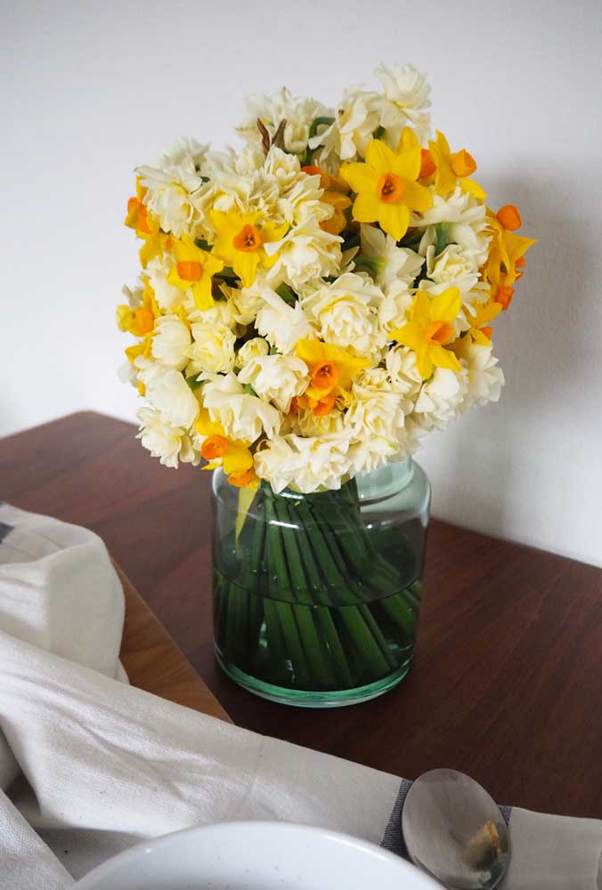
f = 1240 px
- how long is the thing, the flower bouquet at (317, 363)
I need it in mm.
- About 328mm.
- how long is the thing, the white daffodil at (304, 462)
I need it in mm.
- About 49mm.
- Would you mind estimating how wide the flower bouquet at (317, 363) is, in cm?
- About 19.9cm.
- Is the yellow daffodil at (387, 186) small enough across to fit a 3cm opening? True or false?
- False.
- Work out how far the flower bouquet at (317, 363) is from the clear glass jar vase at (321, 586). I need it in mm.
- About 155mm.
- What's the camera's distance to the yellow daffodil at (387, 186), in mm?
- About 637mm.
